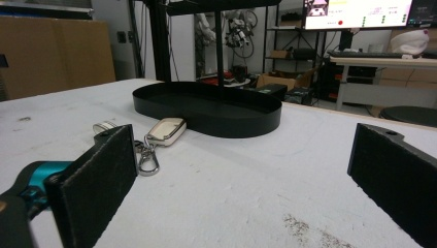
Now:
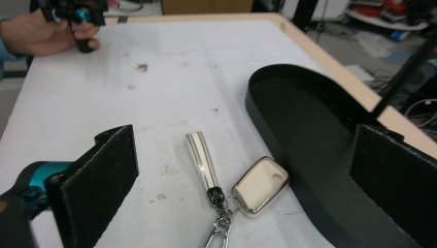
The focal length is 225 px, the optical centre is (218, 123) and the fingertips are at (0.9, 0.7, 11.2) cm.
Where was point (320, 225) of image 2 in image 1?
[216, 133]
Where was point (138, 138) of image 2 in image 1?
[44, 148]
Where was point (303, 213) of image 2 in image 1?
[203, 134]
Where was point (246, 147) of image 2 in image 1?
[148, 126]
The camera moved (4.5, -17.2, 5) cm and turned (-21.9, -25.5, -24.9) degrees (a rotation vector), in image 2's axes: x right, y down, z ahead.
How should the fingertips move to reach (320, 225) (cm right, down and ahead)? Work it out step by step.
Same point in image 1: (216, 133)
Lens distortion: small
With the camera's turn undone = (216, 133) rotated by (21.9, 25.5, 24.9) degrees = (340, 64)
Disparity in y = 64 - 225 = -161 px
Pixels from centre = 64 - 123 = -59 px
Depth = (focal length * move down - pixels from centre * move ahead) / disparity = (225 * (-17.2) - (-59) * 5) / (-161) = (-3870 - (-295)) / (-161) = -3575 / (-161) = 22.2 cm
Right of the camera = (x - centre x) * depth / focal length = (320 - 218) * 22.2 / 225 = 10.1 cm
Down from the camera = (y - centre y) * depth / focal length = (225 - 123) * 22.2 / 225 = 10.1 cm
Offset = (right, down, depth) - fingertips = (10.1, 10.1, 22.2) - (0.9, 0.7, 11.2) = (9.2, 9.4, 11.0) cm
Would closing now pinch that exact spot? no
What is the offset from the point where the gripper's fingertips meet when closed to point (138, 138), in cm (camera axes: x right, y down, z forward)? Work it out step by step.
Same point in image 1: (44, 148)
Lens distortion: small
With the camera's turn undone = (44, 148) rotated by (21.9, 25.5, 24.9) degrees = (183, 18)
Disparity in y = 18 - 138 = -120 px
Pixels from centre = 18 - 123 = -105 px
Depth = (focal length * move down - pixels from centre * move ahead) / disparity = (225 * (-17.2) - (-105) * 5) / (-120) = (-3870 - (-525)) / (-120) = -3345 / (-120) = 27.9 cm
Right of the camera = (x - centre x) * depth / focal length = (138 - 218) * 27.9 / 225 = -9.9 cm
Down from the camera = (y - centre y) * depth / focal length = (138 - 123) * 27.9 / 225 = 1.9 cm
Offset = (right, down, depth) - fingertips = (-9.9, 1.9, 27.9) - (0.9, 0.7, 11.2) = (-10.8, 1.2, 16.7) cm
Would closing now pinch that exact spot? no
